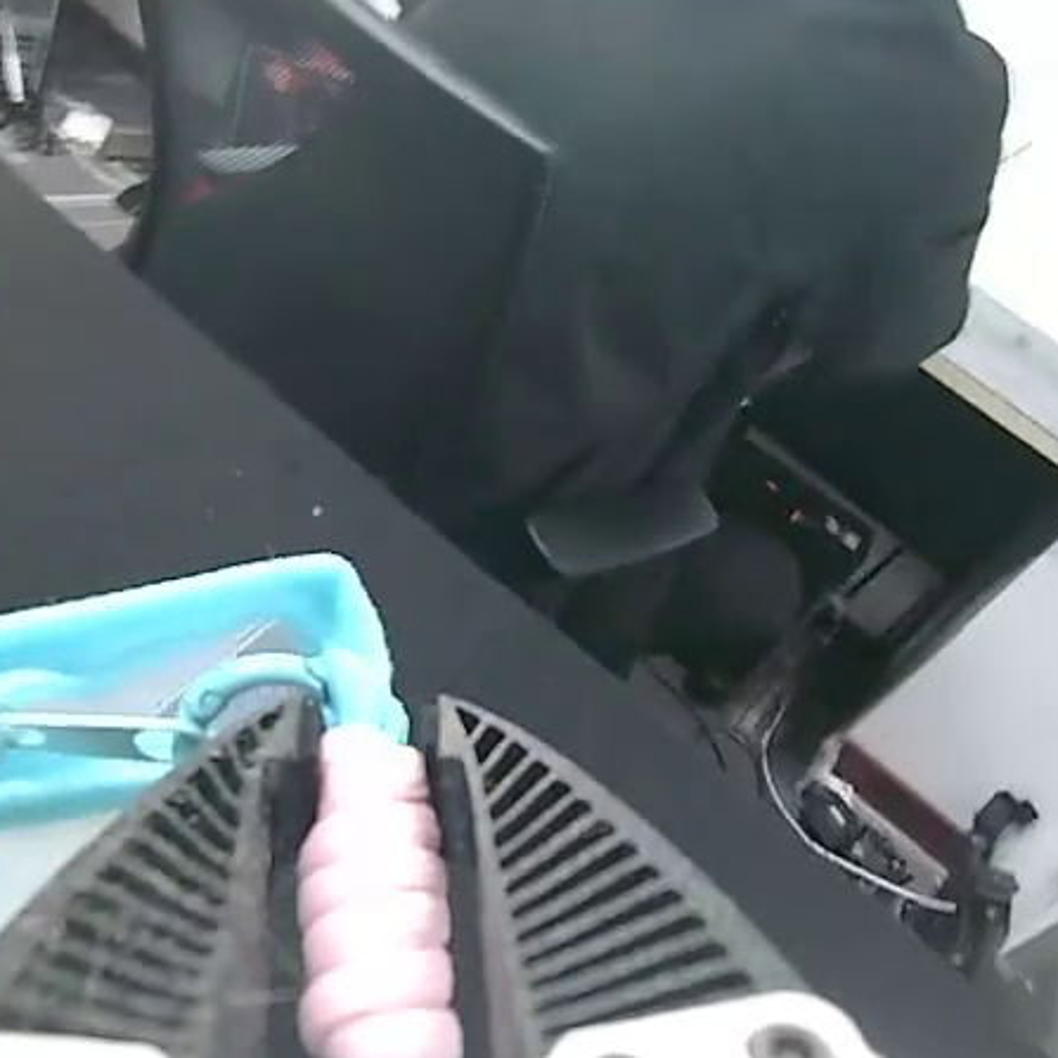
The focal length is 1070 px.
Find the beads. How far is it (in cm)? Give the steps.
Location: (370, 898)
Endpoints: (299, 904), (445, 901)
Span in pixels = √((445 - 299)² + (904 - 901)²) = 146 px
True span ≈ 1.5 cm
Distance = focal length · true span / span in pixels = 1070 · 1.5 / 146 = 11.0 cm
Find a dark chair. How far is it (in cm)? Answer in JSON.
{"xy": [346, 223], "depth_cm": 67.1}
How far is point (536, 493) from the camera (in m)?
0.81
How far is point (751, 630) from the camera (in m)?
1.28
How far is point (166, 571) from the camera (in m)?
0.44
